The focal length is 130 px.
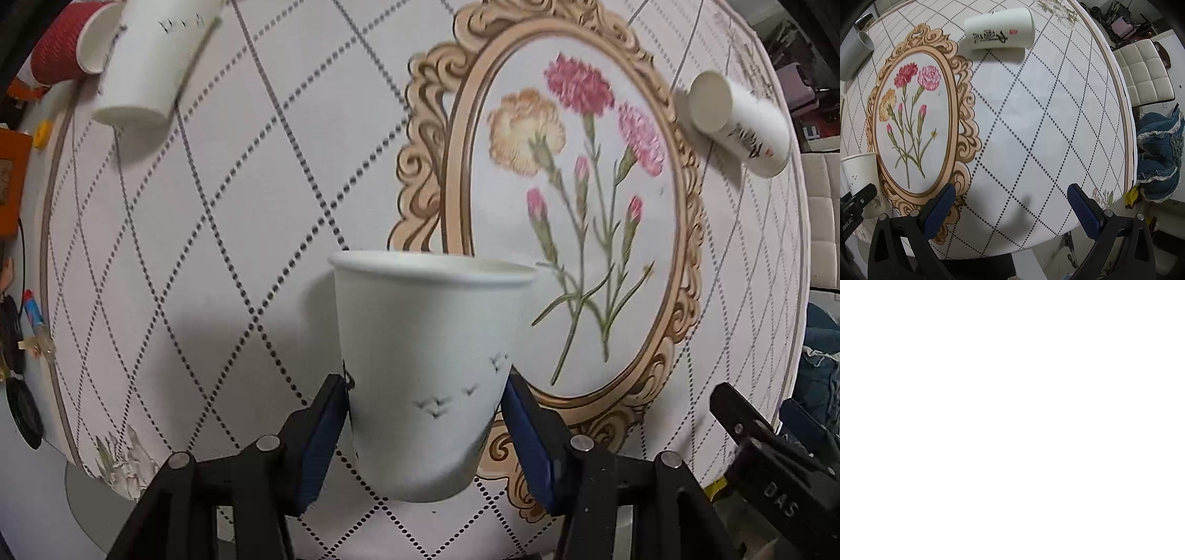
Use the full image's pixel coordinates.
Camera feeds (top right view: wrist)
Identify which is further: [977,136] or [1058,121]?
[1058,121]

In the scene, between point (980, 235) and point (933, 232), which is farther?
point (980, 235)

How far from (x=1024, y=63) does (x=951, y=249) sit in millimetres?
326

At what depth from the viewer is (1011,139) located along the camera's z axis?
6.83 inches

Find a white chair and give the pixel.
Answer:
(1142, 71)

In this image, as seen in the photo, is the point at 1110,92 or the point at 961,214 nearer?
the point at 961,214

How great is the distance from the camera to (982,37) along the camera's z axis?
0.124 metres

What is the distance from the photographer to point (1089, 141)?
200mm

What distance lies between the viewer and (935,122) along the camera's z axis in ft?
0.503

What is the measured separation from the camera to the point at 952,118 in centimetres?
15.8

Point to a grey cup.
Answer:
[855, 56]

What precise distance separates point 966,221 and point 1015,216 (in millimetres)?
72

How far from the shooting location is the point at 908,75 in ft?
0.458

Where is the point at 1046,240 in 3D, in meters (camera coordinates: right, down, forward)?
(0.063, 0.168, 0.190)

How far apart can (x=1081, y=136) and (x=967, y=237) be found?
243mm

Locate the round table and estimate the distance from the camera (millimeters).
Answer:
(1056, 129), 186 millimeters

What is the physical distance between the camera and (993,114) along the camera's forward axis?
0.552 ft

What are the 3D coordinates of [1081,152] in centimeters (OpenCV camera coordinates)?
(11.4, 1.0, 19.7)

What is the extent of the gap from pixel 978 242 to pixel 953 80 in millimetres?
245

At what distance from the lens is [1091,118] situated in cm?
20.0
